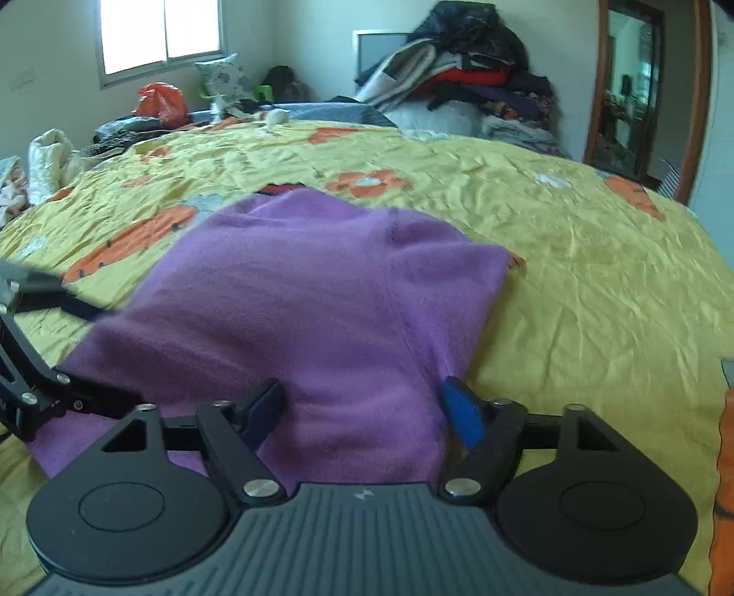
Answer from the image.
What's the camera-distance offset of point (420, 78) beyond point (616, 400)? Point (420, 78) is 142.5 centimeters farther back.
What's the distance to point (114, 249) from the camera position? Roughly 31.0 centimeters.
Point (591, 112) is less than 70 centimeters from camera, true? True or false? False.
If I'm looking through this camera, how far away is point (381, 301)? The camera is 19.2 centimeters from point (381, 301).
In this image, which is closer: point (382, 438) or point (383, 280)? Point (382, 438) is closer.
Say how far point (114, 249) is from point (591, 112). Just about 249.6 centimeters.
